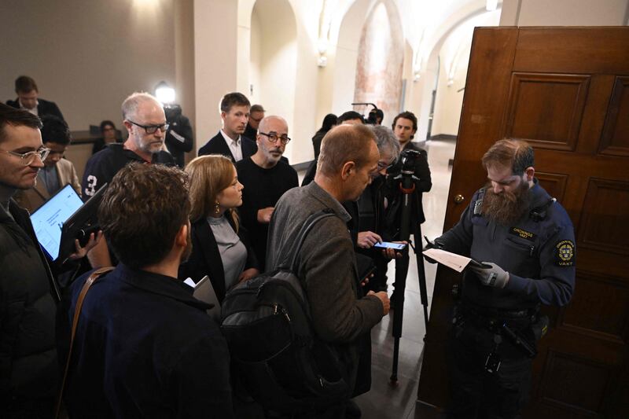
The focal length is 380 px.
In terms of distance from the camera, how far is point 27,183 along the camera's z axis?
151cm

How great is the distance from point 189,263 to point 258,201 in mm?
877

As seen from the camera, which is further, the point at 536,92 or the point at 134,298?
the point at 536,92

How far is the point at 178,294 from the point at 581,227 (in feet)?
6.98

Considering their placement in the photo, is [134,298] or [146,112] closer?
[134,298]

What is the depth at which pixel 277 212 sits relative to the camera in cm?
169

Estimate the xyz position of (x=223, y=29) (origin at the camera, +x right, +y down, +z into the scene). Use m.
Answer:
(-1.14, -2.26, 4.80)

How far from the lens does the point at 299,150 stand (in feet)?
31.6

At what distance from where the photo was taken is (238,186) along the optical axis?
1955 mm

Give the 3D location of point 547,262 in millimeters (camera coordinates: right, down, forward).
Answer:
(1107, 254, 1818)

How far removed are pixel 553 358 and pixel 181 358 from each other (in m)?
2.26

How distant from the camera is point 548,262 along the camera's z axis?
1.82m

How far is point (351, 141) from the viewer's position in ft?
4.73

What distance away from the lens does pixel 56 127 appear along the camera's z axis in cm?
258

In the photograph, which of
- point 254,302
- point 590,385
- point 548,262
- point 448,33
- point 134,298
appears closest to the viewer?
point 134,298

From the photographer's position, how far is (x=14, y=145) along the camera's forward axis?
146cm

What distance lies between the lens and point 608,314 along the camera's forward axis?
2127mm

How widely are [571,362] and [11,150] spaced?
2.97m

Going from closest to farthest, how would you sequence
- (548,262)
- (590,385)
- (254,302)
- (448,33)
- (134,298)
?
(134,298) → (254,302) → (548,262) → (590,385) → (448,33)

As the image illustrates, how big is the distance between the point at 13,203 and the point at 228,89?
3881 mm

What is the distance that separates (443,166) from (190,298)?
499 inches

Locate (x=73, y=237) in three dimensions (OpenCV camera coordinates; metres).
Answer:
(-0.95, 0.11, 1.51)
